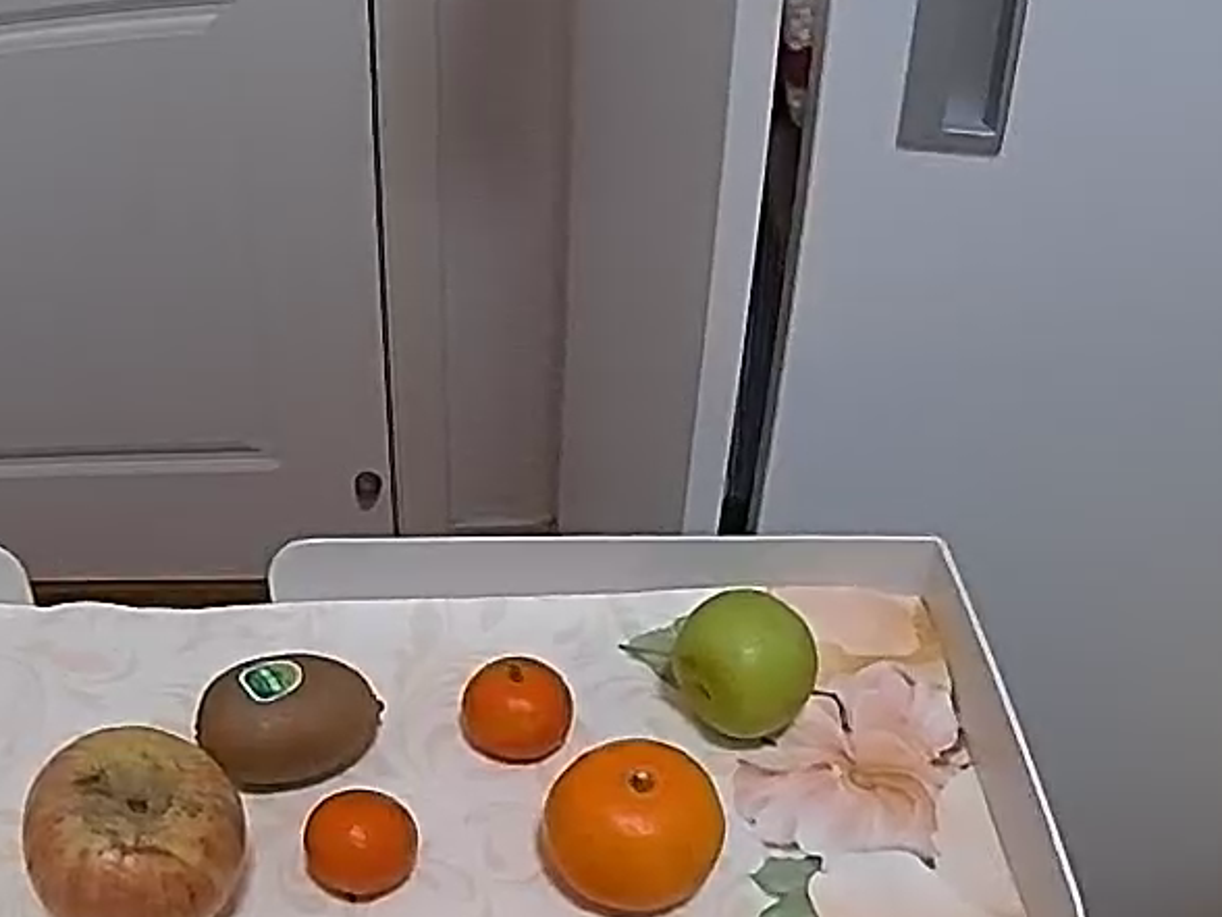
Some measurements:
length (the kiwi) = 6.4 cm.
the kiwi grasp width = 4.5 cm.
